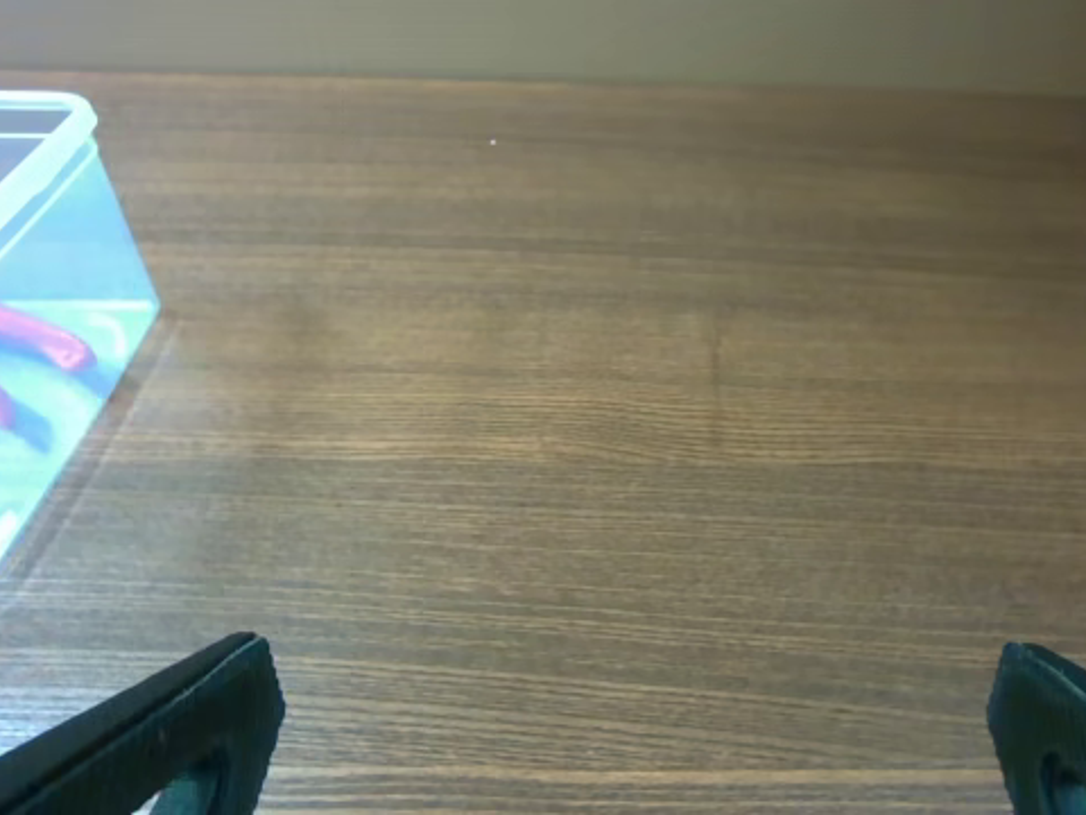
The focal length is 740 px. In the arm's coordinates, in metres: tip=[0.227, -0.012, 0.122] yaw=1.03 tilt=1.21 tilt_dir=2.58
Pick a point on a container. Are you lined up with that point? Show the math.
Container: pixel (35, 290)
Spot straight below the gripper: below the image
Offset right in the image ≈ -0.229 m
Offset up in the image ≈ 0.188 m
Image right, in the arm's axes = (cos(yaw), sin(yaw)) = (cos(1.03), sin(1.03)) = (0.515, 0.857)
Image up, in the arm's axes = (-sin(yaw), cos(yaw)) = (-0.857, 0.515)
Move = offset right × image right + offset up × image up = -0.229 × (0.515, 0.857) + 0.188 × (-0.857, 0.515) = (-0.279, -0.099) m
New position = tip + move = (0.227, -0.012) + (-0.279, -0.099) = (-0.052, -0.111) m
Distance to move = √((-0.279)² + (-0.099)²) = 0.296 m
Lined up (within 0.02 m)? 0.296 ≥ 0.02, so no
